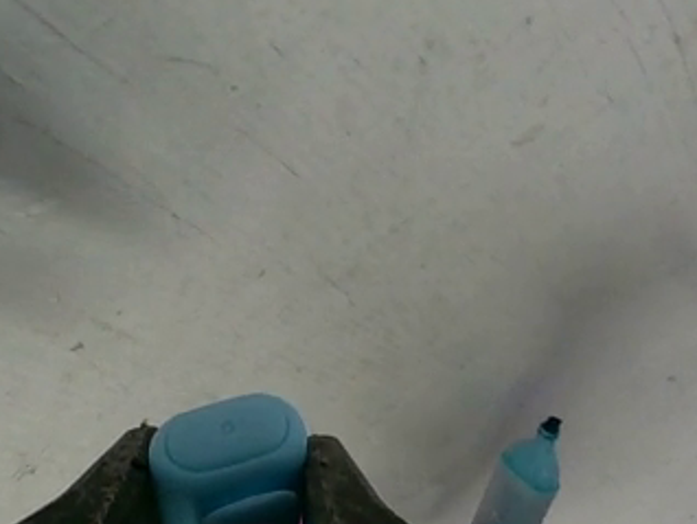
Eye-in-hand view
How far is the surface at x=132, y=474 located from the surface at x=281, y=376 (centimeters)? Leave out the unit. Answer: 12.1
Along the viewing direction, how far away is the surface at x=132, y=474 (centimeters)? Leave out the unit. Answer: 11.4
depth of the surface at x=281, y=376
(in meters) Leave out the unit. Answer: 0.235
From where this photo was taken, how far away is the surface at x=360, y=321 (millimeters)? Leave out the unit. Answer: 236
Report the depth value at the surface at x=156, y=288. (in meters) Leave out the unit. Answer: 0.190
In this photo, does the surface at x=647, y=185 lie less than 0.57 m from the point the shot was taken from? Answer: yep
